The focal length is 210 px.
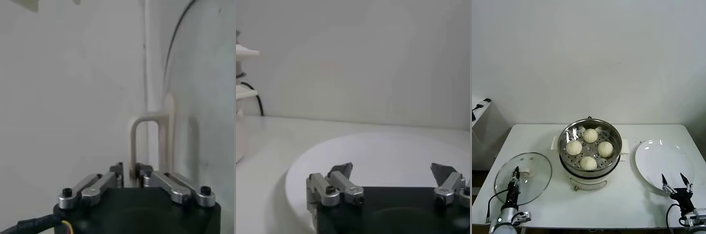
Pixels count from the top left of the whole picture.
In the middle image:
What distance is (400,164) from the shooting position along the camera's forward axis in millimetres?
373

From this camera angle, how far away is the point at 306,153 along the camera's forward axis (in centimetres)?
35.7

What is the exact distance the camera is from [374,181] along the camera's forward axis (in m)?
0.32

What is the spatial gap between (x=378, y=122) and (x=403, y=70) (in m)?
0.17

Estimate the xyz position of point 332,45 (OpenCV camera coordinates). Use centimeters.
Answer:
(-5.3, -19.0, 57.6)

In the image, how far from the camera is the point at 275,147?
45.0 centimetres

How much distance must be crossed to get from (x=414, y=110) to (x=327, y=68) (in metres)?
0.27

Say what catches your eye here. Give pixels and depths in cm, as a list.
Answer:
- plate (392, 149): 41.9 cm

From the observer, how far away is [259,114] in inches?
26.20

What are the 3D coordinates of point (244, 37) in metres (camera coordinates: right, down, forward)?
(-0.289, -0.216, 0.616)

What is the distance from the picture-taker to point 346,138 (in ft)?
1.38

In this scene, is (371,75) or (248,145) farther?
(371,75)

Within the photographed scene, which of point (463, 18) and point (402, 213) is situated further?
point (463, 18)

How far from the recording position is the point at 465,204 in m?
0.14

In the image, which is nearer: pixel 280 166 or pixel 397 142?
pixel 280 166

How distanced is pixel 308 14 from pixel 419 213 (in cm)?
56.8

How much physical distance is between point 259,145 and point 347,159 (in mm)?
193

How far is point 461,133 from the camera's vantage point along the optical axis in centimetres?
54.4
